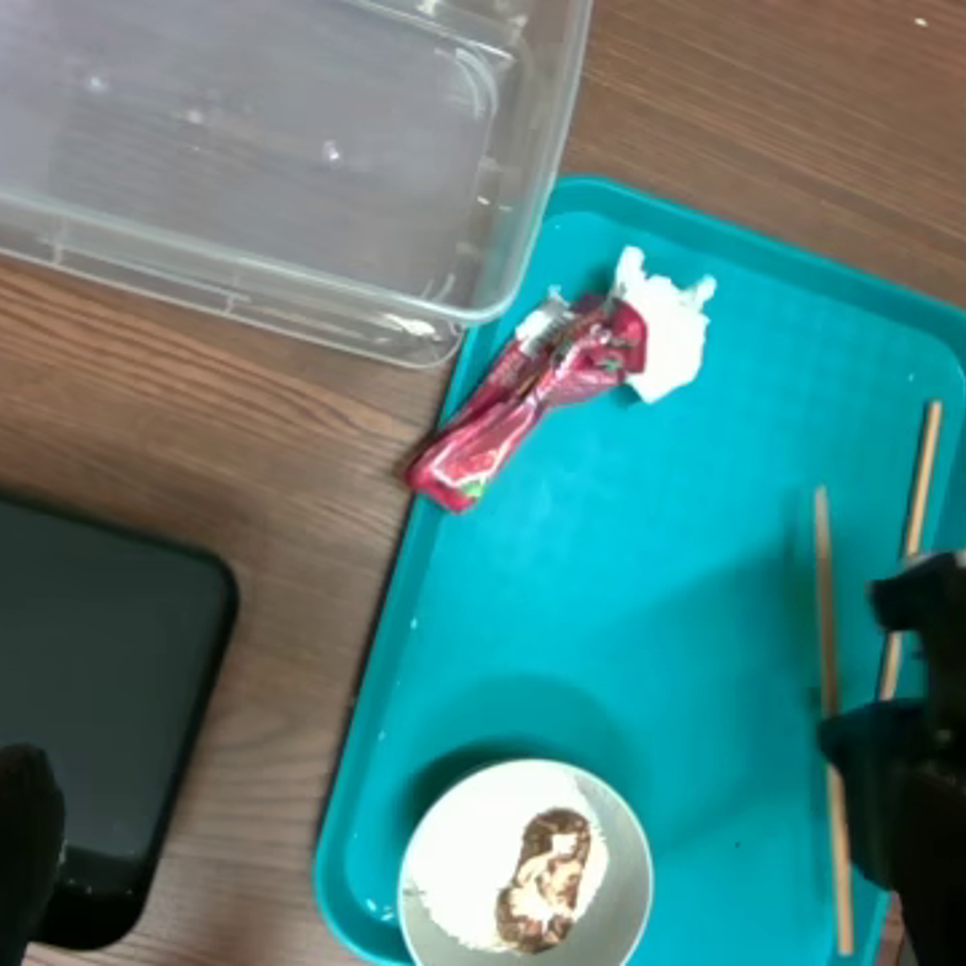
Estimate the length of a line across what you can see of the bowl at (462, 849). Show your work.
Real size ≈ 12.2 cm
Edge pixels: (403, 862), (650, 862)
Size in pixels = 650 - 403 = 247 px
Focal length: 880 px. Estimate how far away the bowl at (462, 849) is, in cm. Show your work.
Distance from the camera = focal length · real size / size in pixels = 880 · 12.2 / 247 = 43.5 cm
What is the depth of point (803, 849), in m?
0.474
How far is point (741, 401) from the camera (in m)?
0.478
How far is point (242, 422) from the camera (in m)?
0.439
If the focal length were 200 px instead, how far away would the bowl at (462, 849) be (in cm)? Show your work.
Distance from the camera = focal length · real size / size in pixels = 200 · 12.2 / 247 = 9.9 cm
